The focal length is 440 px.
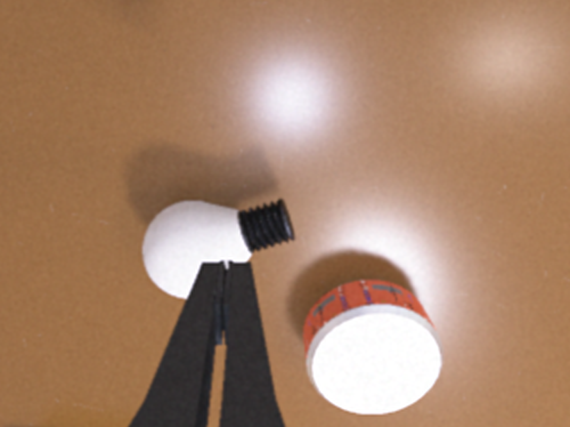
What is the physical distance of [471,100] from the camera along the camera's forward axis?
0.249m

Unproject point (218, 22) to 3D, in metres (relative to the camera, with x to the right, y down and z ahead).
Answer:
(-0.036, -0.104, 0.225)

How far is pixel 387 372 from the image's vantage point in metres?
0.286

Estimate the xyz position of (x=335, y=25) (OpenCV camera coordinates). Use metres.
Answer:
(0.027, -0.102, 0.229)

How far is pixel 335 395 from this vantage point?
0.959 ft

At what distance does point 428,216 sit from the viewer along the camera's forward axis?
0.917 ft

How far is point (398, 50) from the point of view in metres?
0.236

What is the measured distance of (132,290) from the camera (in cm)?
29.5

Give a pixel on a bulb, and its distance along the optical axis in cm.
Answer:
(209,239), 22.9 cm

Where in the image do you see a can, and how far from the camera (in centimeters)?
(371, 346), 27.6 centimeters

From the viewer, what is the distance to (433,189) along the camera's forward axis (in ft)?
0.892

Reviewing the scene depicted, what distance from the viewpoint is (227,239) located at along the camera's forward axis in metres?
0.232
